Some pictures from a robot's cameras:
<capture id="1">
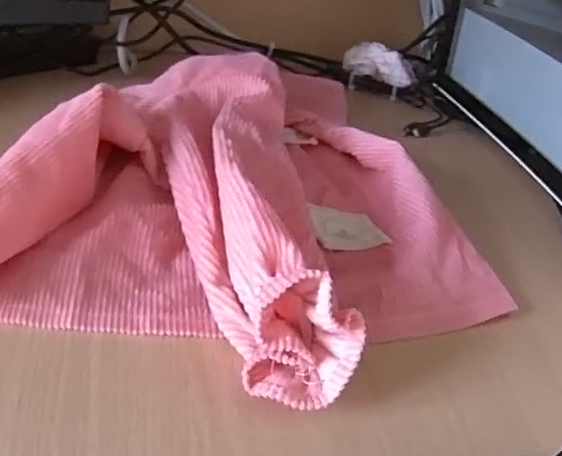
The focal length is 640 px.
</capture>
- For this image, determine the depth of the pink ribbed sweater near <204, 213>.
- The camera is 350 mm from the pink ribbed sweater near <204, 213>.
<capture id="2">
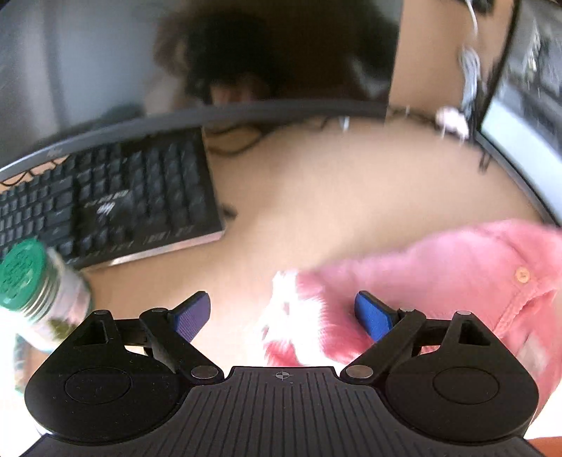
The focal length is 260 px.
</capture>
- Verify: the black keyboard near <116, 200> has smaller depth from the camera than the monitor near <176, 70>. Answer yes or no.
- no
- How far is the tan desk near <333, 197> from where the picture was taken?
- Estimated at 293 mm.
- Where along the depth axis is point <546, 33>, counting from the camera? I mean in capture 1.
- Its depth is about 512 mm.
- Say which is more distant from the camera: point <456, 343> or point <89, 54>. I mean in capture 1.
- Point <89, 54> sits farther back.
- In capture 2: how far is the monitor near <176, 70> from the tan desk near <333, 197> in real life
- It's about 210 mm.
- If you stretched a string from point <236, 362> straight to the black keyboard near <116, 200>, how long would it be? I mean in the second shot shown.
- Around 178 mm.
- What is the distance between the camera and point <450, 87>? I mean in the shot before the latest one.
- The camera is 668 mm from point <450, 87>.
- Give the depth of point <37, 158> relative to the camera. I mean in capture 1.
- About 328 mm.
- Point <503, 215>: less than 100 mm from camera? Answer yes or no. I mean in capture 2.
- no
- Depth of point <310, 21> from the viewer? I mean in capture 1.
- About 699 mm.
